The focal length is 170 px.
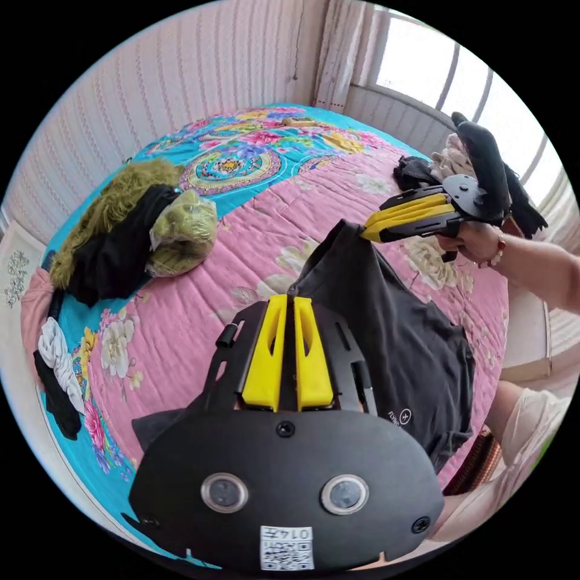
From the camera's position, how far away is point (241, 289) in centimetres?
26.4

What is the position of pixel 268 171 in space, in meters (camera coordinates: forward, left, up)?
(0.395, 0.067, 0.341)

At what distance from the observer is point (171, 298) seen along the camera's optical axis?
0.833 ft

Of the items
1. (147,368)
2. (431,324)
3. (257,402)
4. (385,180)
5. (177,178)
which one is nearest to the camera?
(257,402)

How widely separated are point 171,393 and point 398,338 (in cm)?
37.6

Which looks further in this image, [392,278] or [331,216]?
[331,216]

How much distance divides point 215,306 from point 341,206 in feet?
1.090

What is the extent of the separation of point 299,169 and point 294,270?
1.125 ft

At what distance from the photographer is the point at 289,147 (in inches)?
18.36

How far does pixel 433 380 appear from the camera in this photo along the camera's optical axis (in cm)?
22.0

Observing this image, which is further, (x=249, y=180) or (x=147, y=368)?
(x=249, y=180)

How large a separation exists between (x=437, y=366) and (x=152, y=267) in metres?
0.552

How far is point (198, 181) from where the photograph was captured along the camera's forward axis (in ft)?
1.197

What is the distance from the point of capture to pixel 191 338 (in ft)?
0.758

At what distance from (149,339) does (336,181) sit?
55.4 cm

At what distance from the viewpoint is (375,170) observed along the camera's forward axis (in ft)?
1.459

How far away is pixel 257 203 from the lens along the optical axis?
1.111 feet

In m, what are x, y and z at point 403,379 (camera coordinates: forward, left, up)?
(0.222, -0.180, -0.137)

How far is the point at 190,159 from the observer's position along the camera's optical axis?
1.343 feet

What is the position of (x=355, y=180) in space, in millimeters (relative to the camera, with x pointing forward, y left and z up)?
(401, -178, 324)

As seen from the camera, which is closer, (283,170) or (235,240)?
(235,240)

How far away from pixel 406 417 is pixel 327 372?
0.262 meters

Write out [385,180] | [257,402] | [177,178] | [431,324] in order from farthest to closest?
[385,180] → [177,178] → [431,324] → [257,402]
